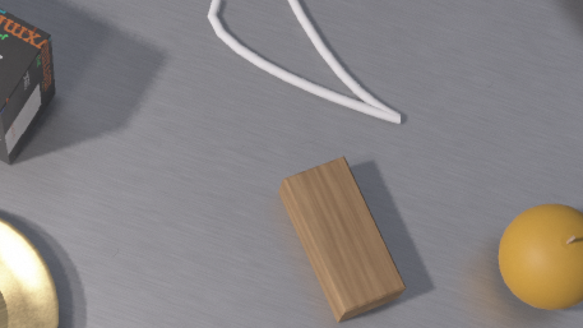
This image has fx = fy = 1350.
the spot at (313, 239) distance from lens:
874 mm
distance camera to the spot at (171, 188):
903 mm
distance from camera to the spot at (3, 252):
859 mm
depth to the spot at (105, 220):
889 mm
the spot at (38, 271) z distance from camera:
852 mm
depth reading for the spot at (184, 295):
879 mm
